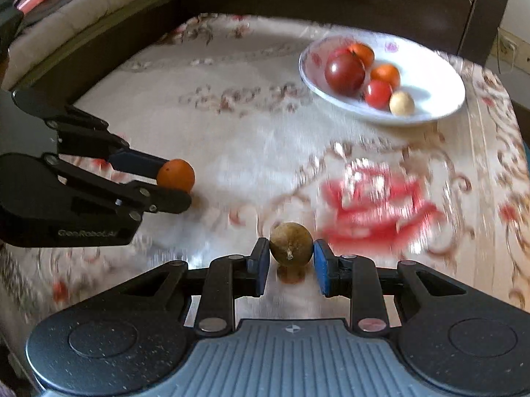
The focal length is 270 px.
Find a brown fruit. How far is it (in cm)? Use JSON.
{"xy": [292, 242], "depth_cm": 13.6}
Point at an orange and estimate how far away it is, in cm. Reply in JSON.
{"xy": [175, 174], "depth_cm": 19.0}
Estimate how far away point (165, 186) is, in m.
0.188
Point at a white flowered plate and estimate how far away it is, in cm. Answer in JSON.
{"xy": [436, 89], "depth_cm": 26.9}
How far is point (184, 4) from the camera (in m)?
0.424
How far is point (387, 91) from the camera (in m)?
0.242
